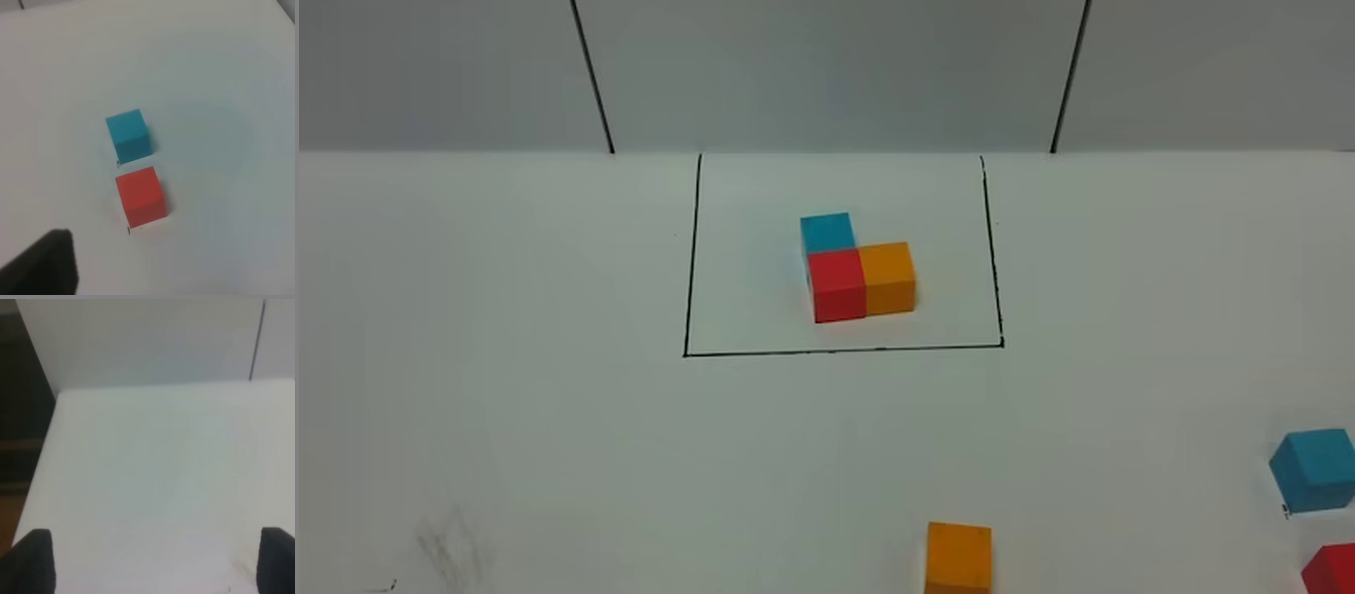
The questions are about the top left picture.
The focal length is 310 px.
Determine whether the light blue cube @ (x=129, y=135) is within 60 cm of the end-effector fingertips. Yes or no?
Yes.
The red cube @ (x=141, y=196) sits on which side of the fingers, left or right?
It's left for the red cube @ (x=141, y=196).
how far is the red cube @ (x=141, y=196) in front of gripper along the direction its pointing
Estimated 173 mm.
